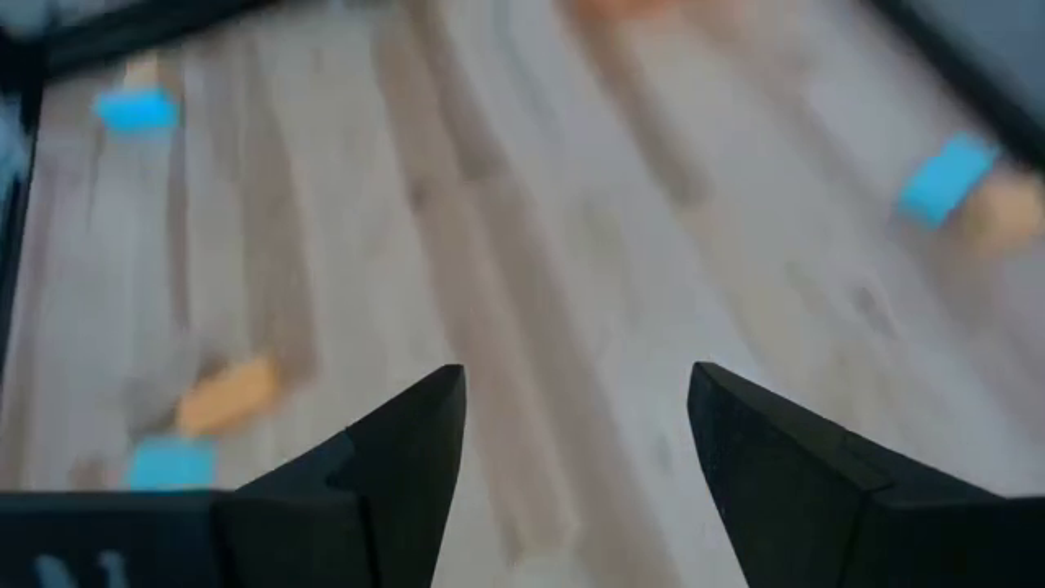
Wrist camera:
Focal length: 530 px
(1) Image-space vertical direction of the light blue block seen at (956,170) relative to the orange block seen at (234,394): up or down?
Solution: Up
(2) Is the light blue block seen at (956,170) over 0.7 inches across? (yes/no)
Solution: Yes
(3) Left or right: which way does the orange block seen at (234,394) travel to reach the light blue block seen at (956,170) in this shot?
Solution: Right
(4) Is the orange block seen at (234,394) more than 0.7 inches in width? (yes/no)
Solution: Yes
